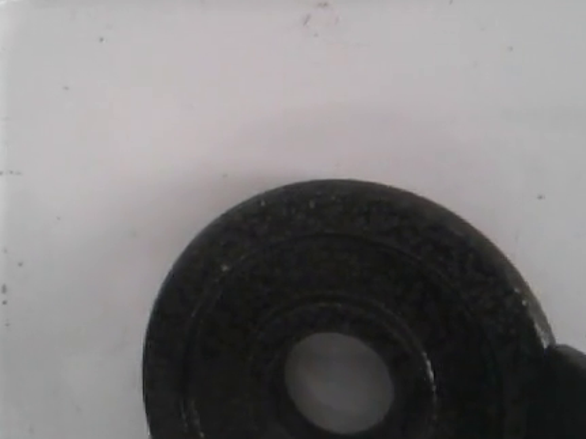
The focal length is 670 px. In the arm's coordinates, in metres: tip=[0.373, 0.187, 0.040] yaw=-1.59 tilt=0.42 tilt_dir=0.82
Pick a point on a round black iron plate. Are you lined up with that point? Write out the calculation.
Round black iron plate: at (365, 260)
Spot straight below the gripper: (294, 344)
Offset right in the picture ≈ 0.015 m
Offset up in the picture ≈ 0.019 m
Picture right, in the arm's axes = (cos(yaw), sin(yaw)) = (cos(-1.59), sin(-1.59)) = (-0.019, -1.000)
Picture up, in the arm's axes = (-sin(yaw), cos(yaw)) = (1.000, -0.019)
Move = offset right * picture right + offset up * picture up = 0.015 * (-0.019, -1.000) + 0.019 * (1.000, -0.019) = (0.019, -0.015) m
Goal = tip + move = (0.373, 0.187) + (0.019, -0.015) = (0.392, 0.172) m
Distance to move = sqrt(0.019^2 + (-0.015)^2) = 0.024 m
Lined up (within 0.02 m)? 0.024 >= 0.02, so no
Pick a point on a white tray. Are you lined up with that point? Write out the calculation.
White tray: at (127, 76)
Spot straight below the gripper: (294, 344)
Offset right in the picture ≈ -0.047 m
Offset up in the picture ≈ 0.060 m
Picture right, in the arm's axes = (cos(yaw), sin(yaw)) = (cos(-1.59), sin(-1.59)) = (-0.019, -1.000)
Picture up, in the arm's axes = (-sin(yaw), cos(yaw)) = (1.000, -0.019)
Move = offset right * picture right + offset up * picture up = -0.047 * (-0.019, -1.000) + 0.060 * (1.000, -0.019) = (0.061, 0.046) m
Goal = tip + move = (0.373, 0.187) + (0.061, 0.046) = (0.434, 0.233) m
Distance to move = sqrt(0.061^2 + 0.046^2) = 0.076 m
Lined up (within 0.02 m)? 0.076 >= 0.02, so no
